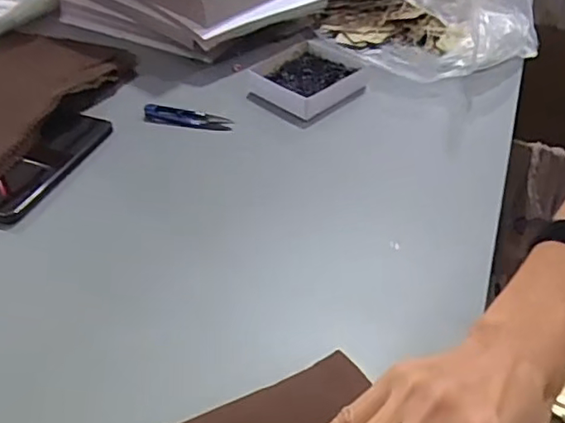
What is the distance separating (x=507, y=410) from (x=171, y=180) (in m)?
0.418

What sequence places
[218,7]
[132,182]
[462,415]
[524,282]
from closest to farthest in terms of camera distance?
[462,415]
[524,282]
[132,182]
[218,7]

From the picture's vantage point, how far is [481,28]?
65.2 cm

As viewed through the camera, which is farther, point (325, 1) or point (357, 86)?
point (325, 1)

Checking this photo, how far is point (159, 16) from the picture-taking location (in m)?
0.727

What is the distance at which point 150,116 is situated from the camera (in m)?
0.637

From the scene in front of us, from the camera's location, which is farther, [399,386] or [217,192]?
[217,192]

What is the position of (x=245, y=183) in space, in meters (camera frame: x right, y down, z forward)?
(-0.040, -0.030, 0.618)

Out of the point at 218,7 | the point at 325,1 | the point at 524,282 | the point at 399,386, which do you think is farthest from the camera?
the point at 325,1

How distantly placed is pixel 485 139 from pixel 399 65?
138 mm

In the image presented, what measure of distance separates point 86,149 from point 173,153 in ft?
0.292

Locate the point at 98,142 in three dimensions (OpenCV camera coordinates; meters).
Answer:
(-0.195, -0.073, 0.611)

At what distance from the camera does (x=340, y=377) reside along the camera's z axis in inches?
14.78

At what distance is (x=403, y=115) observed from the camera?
2.109 ft

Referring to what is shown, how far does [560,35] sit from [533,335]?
946 millimetres

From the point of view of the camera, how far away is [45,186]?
56.3 centimetres

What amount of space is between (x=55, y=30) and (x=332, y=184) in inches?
18.52

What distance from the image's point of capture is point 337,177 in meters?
0.634

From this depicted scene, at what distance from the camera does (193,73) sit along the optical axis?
71.3 cm

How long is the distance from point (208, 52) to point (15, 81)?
0.790 ft

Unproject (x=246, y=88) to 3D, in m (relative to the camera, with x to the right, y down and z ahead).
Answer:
(-0.041, -0.141, 0.662)

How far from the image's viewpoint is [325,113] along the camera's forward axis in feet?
2.093

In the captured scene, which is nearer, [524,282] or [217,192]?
[524,282]
